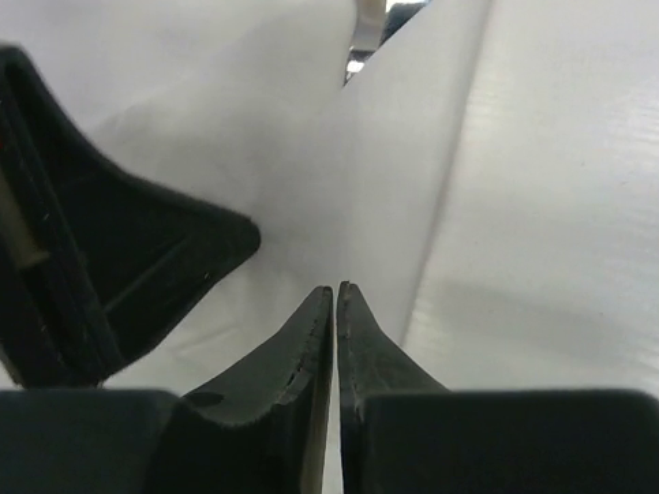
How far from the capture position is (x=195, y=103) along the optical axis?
0.233m

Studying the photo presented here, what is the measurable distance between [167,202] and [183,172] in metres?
0.057

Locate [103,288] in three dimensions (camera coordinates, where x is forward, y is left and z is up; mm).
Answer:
(173, 71, -13)

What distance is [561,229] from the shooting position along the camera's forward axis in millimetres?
189

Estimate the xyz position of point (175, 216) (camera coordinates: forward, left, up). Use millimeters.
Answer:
(193, 54, 11)

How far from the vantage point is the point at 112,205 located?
6.70 inches

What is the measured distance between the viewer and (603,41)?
0.175m

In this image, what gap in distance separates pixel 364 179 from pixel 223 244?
6.1 cm

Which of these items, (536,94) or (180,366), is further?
(180,366)

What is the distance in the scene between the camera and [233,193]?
0.763 feet

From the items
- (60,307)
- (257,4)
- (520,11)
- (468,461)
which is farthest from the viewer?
(257,4)

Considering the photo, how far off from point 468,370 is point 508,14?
0.133m

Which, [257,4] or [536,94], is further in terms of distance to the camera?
[257,4]

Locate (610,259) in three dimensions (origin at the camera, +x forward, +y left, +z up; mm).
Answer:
(185, -99, -5)

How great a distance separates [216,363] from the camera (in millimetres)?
249

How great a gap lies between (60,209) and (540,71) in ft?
0.522

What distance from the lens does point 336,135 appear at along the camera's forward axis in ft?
0.699

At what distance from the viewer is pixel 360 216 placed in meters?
0.214

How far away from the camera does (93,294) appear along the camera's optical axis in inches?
6.38

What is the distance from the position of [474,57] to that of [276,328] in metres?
0.135

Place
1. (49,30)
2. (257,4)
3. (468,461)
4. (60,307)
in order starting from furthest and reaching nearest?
(49,30)
(257,4)
(60,307)
(468,461)

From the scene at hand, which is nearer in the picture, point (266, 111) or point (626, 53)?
point (626, 53)

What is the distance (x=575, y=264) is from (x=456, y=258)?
0.042 metres
